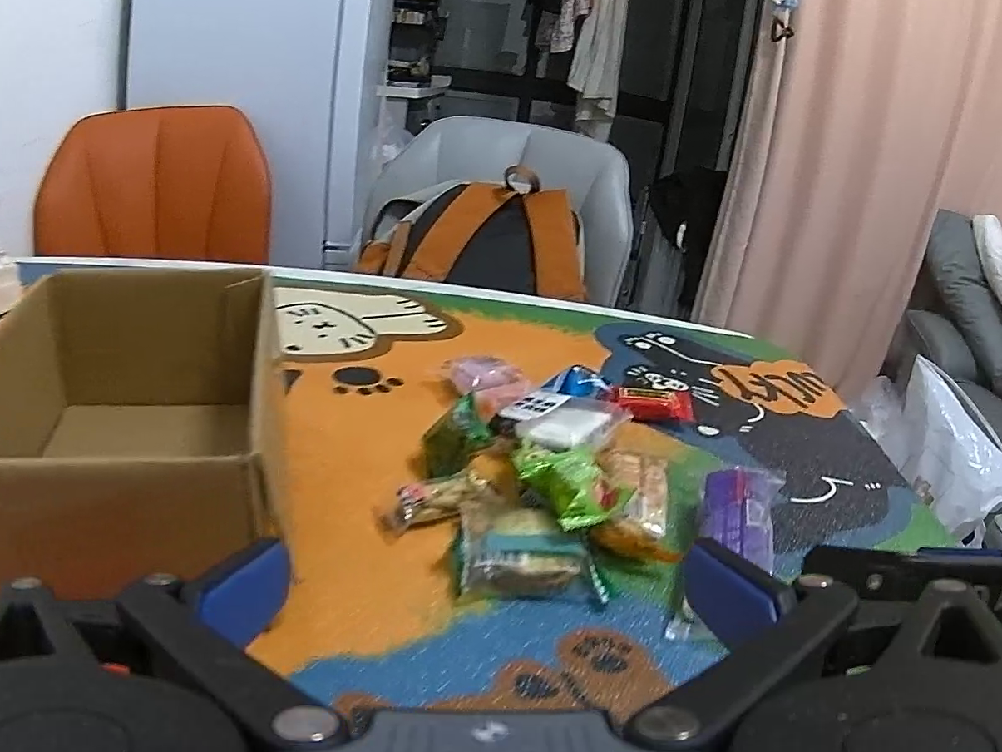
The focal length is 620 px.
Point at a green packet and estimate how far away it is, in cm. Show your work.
Pixel: (570, 481)
Edge pixels: (544, 501), (595, 457)
Apparent span = √((595 − 544)² + (501 − 457)²) = 67 px
Real span ≈ 3.6 cm
Depth = focal length × real span ÷ apparent span = 620 × 3.6 ÷ 67 = 33.3 cm
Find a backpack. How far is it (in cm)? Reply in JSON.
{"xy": [515, 237], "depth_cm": 93.9}
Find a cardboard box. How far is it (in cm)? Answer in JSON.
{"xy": [109, 439], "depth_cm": 34.0}
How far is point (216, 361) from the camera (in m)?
0.382
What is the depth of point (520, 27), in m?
2.985
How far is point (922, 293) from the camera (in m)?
1.853
